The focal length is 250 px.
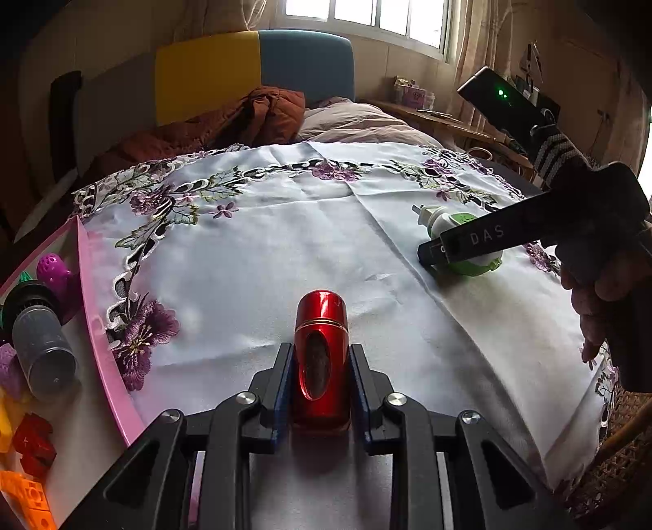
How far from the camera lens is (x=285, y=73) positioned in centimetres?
64.8

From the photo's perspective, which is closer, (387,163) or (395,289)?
(395,289)

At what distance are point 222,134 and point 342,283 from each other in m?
0.557

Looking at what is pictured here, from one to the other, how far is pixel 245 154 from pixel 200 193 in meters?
0.131

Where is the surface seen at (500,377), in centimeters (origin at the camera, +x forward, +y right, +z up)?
(11.7, 11.0, -5.7)

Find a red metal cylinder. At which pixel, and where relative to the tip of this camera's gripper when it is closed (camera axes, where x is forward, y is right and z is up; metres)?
(320,350), offset (-0.027, 0.000, 0.007)

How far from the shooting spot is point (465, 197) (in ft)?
0.972

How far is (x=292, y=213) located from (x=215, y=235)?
2.83 inches

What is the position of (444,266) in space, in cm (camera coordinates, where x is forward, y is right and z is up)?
(18.6, 10.1, 1.5)

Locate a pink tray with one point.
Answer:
(97,326)

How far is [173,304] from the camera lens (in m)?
0.139

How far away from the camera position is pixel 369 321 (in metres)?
0.145

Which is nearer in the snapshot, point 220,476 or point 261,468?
point 220,476

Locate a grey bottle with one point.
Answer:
(41, 347)

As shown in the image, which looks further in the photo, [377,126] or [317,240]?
[377,126]

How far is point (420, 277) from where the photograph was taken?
0.175 metres

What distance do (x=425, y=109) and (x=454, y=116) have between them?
11.87 inches

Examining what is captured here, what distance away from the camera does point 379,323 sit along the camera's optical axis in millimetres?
144

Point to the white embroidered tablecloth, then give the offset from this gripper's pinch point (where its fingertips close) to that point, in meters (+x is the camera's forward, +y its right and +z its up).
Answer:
(265, 253), offset (0.049, -0.040, 0.058)

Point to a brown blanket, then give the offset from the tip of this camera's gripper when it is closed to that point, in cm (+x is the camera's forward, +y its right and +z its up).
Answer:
[244, 122], offset (37.1, -18.7, 43.5)

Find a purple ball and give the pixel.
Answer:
[51,268]

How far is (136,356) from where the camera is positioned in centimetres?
11.2

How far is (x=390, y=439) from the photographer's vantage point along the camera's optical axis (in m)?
0.062
